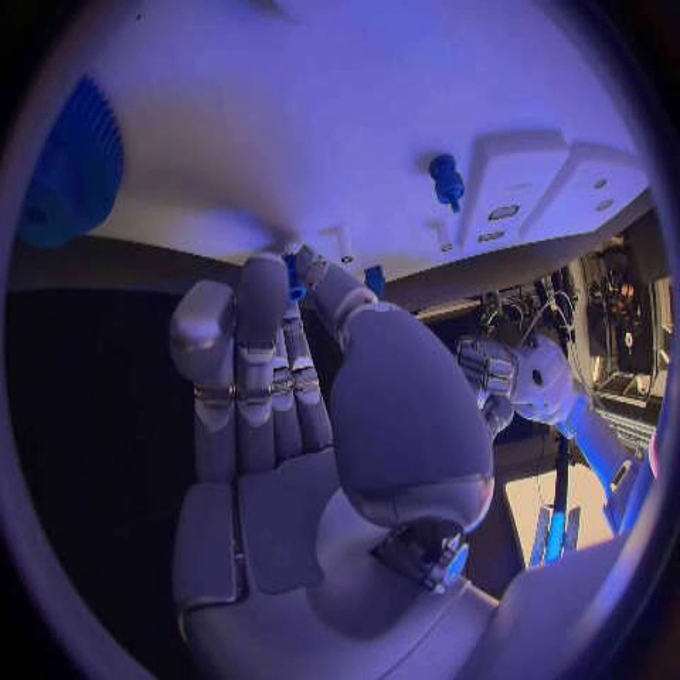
Need depth of the surface at x=366, y=217 from the camera.
Answer: 0.108 m.
Need depth of the surface at x=284, y=217 from the camera.
Answer: 0.094 m.
Need depth of the surface at x=216, y=223 from the camera.
Answer: 0.081 m.
Need depth of the surface at x=291, y=237 from the camera.
Answer: 0.113 m.
Need depth of the surface at x=380, y=269 from the camera.
Answer: 0.186 m.
Need depth of the surface at x=410, y=186 from the camera.
Answer: 0.084 m.
Would the surface at x=326, y=153 be more than 0.05 m from the camera in this shot?
Answer: Yes.
I need the actual distance from the surface at x=366, y=217 to the surface at x=410, y=186, not the on-screen one.
Answer: 0.032 m.
